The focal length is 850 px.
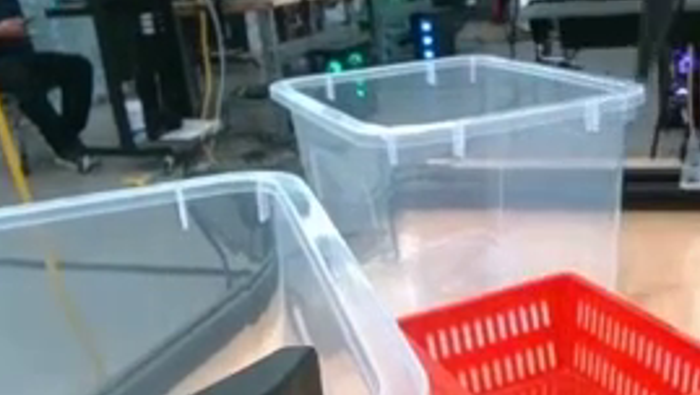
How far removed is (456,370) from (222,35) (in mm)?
3472

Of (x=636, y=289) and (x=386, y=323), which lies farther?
(x=636, y=289)

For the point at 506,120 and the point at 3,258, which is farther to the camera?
the point at 506,120

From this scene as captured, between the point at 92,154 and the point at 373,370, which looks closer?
the point at 373,370

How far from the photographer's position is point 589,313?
0.43 m

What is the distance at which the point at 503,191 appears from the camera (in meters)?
0.47

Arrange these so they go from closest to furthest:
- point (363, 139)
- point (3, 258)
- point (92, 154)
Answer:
point (3, 258) → point (363, 139) → point (92, 154)

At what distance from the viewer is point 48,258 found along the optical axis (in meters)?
0.38

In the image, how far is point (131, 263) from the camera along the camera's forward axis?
1.273ft

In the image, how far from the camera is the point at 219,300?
0.40 m

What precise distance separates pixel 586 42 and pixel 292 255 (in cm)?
83.0

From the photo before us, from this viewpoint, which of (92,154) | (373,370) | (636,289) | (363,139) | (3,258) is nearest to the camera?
(373,370)

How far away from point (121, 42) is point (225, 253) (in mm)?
3495

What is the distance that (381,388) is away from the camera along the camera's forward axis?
0.670 feet

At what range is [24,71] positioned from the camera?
12.591 ft

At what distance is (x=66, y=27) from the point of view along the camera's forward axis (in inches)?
156.31

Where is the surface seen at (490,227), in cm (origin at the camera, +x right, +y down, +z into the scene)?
(8.0, 1.7, 47.2)

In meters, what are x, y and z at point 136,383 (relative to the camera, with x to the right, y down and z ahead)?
(-0.093, 0.084, 0.405)

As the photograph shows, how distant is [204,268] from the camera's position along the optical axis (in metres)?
0.40

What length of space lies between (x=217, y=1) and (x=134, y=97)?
53.4cm

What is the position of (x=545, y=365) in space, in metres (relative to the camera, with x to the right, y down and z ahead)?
(0.106, 0.091, 0.446)

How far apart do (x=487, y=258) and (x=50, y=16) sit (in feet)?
11.44

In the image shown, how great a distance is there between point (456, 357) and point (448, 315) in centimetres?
2.2
